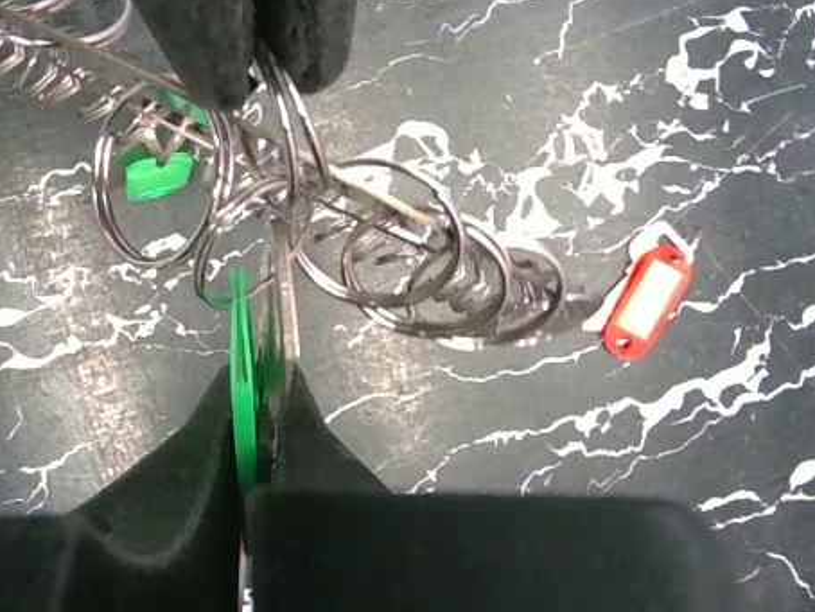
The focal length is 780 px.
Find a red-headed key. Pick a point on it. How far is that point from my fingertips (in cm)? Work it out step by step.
Where the fingertips would meet: at (260, 382), depth ≈ 14.9 cm
Red-headed key: at (661, 271), depth ≈ 31.1 cm
Forward = object depth − fingertip depth = 31.1 − 14.9 = 16.2 cm
Right of the fingertips ≈ 15.2 cm
Down from the fingertips ≈ -2.5 cm
Distance = √(forward² + right² + down²) = √(16.2² + 15.2² + (-2.5)²) = 22.4 cm
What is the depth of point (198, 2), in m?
0.060
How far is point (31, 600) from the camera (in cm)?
3.5
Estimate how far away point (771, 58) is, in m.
0.308
